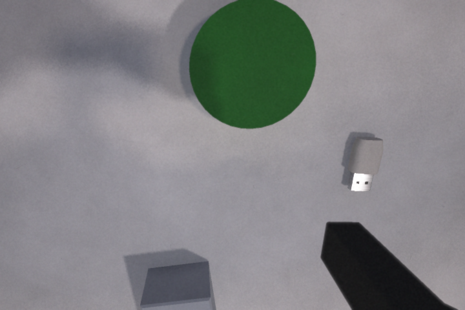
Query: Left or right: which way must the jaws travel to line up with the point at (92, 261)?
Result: Pretty sure it's left.
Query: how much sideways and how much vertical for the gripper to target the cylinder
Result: I'd say 3.9cm right and 4.5cm up.
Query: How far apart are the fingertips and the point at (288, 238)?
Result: Around 14.6cm to the point at (288, 238).
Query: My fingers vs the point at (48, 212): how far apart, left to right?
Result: Approximately 8.4cm left.
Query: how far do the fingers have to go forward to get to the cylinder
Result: Around 7.7cm to go.
